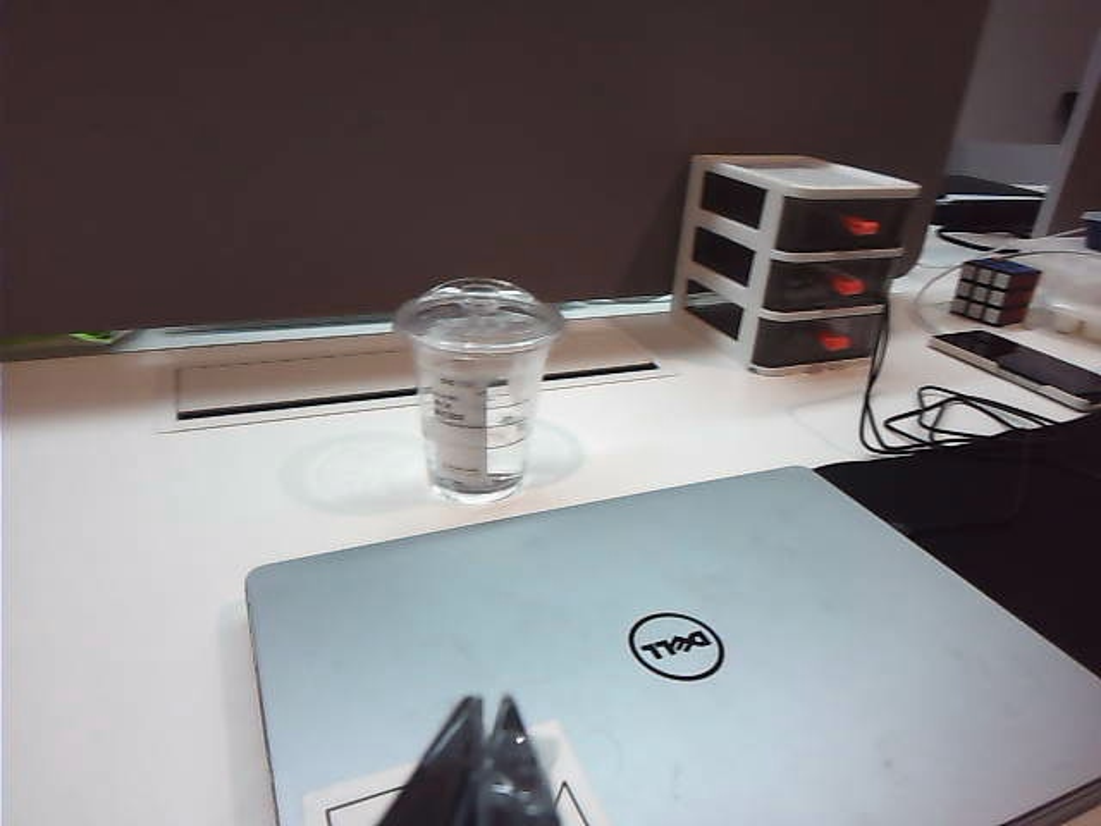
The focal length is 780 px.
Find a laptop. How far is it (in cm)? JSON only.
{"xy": [744, 653], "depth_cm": 32.8}
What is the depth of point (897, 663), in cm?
33.1
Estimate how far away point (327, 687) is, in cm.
29.5
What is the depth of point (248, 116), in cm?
57.5
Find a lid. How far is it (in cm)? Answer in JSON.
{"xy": [468, 314], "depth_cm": 43.5}
